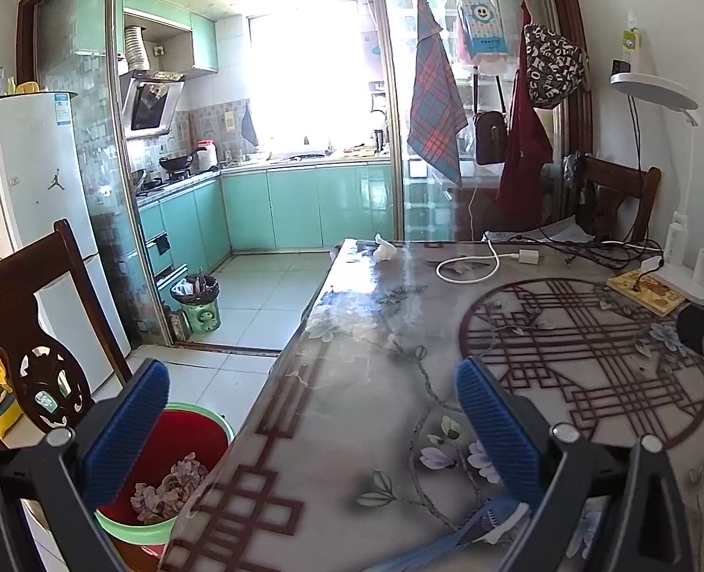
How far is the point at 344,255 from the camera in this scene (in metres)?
0.786

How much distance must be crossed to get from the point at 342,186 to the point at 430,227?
1.488 m

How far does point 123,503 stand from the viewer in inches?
15.33

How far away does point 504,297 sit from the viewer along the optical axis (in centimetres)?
56.8

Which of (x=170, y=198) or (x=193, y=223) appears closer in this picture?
(x=170, y=198)

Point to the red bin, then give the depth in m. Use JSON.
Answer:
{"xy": [179, 468], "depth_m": 0.468}

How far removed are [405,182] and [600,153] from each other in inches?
30.01

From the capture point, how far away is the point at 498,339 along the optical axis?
0.464 m

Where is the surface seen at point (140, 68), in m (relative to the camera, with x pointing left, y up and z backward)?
(1.516, 1.581, -1.873)

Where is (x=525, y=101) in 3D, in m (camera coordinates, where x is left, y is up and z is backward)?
(-0.605, 0.603, -0.968)

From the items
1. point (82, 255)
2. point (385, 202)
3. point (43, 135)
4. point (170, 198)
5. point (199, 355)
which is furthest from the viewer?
point (385, 202)

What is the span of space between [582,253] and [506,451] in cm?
81.4

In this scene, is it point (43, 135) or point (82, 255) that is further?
point (82, 255)

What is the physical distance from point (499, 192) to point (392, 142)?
42.7 cm

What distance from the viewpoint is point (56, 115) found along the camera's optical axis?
1.017 m

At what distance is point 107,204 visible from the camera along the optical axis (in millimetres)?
1453

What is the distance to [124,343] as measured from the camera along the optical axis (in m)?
1.630

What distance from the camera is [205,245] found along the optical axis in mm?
2557
